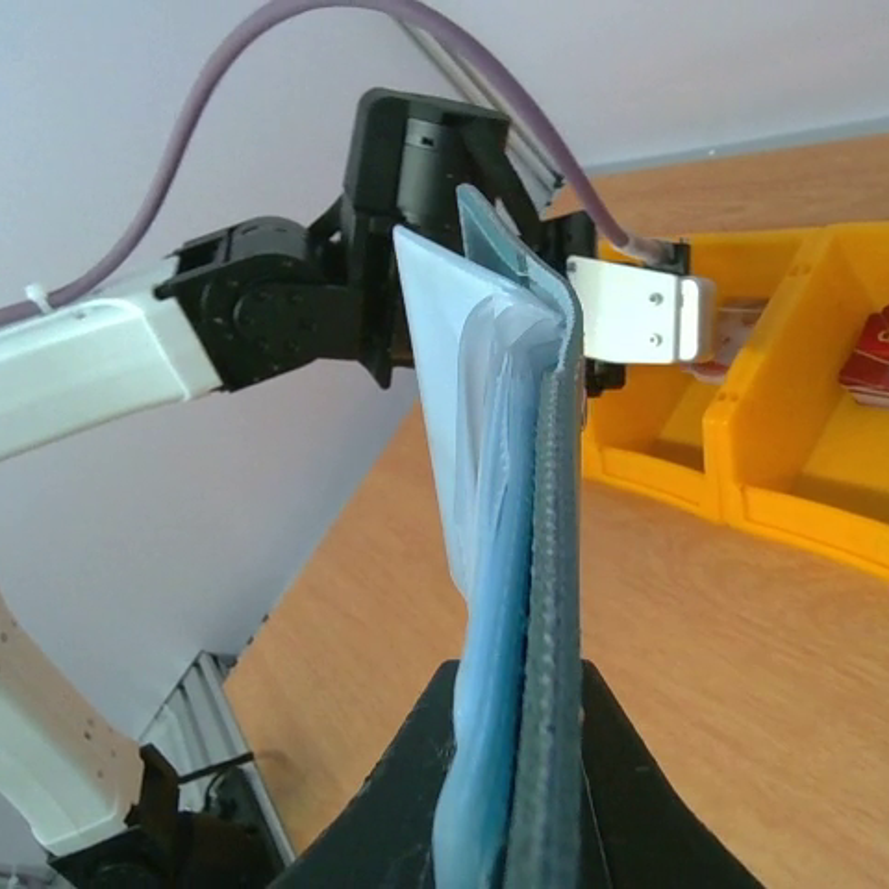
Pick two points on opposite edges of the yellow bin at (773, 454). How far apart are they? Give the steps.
Actual size: about 18.0 cm
Edges: (776, 538), (885, 223)
Size in pixels = sqrt((885 - 776)^2 + (538 - 223)^2) = 333 px
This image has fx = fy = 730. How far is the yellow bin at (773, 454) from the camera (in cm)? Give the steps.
Depth = focal length * actual size / size in pixels = 730 * 18.0 / 333 = 39.5 cm
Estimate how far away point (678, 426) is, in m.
0.52
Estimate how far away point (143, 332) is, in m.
0.32
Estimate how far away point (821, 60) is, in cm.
56.5
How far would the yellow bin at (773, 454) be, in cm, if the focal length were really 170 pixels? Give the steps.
Depth = focal length * actual size / size in pixels = 170 * 18.0 / 333 = 9.2 cm
